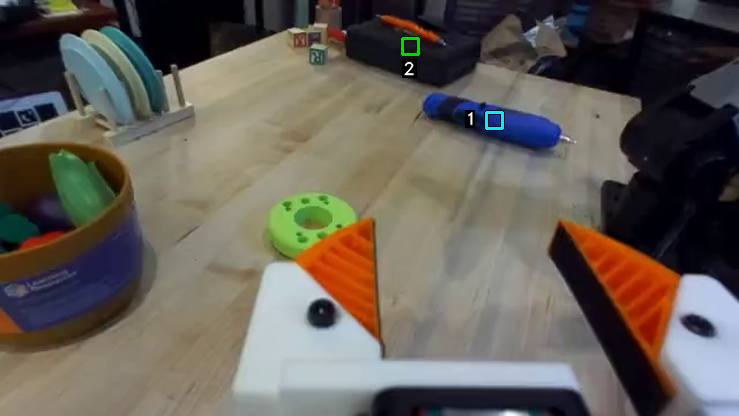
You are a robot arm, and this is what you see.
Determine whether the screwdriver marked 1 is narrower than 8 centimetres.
yes

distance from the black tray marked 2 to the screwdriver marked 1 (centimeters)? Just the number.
25.0

